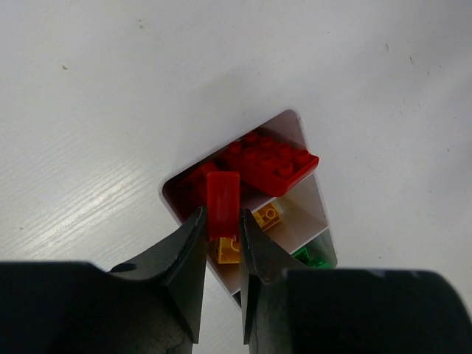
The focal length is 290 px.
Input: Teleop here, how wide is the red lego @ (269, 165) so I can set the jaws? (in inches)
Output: 1.4
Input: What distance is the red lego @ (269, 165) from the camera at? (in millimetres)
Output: 185
